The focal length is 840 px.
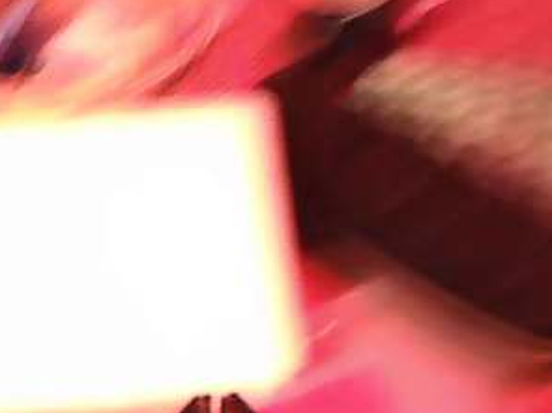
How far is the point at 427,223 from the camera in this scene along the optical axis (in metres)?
0.451

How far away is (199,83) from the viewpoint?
47.2cm

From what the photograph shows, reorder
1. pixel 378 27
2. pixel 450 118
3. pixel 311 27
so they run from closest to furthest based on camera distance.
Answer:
pixel 450 118
pixel 378 27
pixel 311 27

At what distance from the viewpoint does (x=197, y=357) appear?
390mm

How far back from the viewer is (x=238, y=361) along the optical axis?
389 mm

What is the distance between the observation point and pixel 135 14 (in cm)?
57.1

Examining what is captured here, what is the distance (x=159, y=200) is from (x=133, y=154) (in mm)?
29

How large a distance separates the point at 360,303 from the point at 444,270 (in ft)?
0.195

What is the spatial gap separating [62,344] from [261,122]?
151 mm

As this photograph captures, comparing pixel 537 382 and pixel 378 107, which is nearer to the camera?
pixel 537 382

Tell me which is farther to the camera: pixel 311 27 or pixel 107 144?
pixel 311 27

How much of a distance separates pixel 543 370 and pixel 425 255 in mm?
86

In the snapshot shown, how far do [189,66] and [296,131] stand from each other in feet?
0.246

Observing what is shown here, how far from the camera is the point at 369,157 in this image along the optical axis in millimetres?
477

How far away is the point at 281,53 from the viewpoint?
0.629m

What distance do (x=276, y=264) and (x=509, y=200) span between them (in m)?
0.130

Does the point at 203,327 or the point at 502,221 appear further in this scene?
the point at 502,221

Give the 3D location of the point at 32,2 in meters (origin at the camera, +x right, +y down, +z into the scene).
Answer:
(-0.164, -0.138, 0.563)

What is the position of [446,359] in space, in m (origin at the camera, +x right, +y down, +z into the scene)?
(0.089, 0.081, 0.456)

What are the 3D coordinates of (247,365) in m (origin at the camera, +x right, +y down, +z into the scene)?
(-0.013, 0.073, 0.388)

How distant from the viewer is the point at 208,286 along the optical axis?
1.327 ft

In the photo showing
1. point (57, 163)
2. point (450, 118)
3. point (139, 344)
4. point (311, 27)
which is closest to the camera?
point (139, 344)

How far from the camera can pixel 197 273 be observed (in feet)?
1.337
